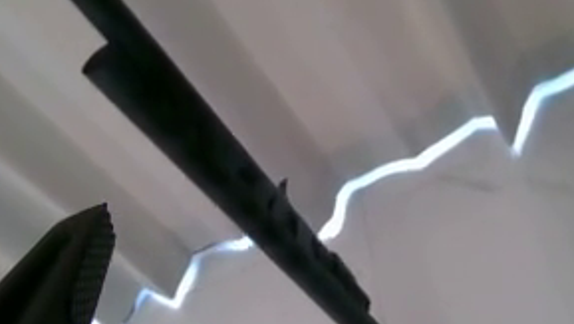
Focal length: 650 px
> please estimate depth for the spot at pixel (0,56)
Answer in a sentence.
The spot at pixel (0,56) sits about 114.3 cm away.
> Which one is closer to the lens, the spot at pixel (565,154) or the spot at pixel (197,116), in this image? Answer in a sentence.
The closer one is the spot at pixel (197,116).
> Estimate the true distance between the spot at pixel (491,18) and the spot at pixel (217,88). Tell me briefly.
About 49.2 cm.
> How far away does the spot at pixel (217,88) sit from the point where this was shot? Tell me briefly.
About 116.6 cm.
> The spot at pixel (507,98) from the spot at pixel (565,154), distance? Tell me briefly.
Approximately 15.5 cm.
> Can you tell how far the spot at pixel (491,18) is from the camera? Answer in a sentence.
I'd estimate 113.8 cm.
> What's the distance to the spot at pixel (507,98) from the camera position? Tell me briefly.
Looks like 118.7 cm.
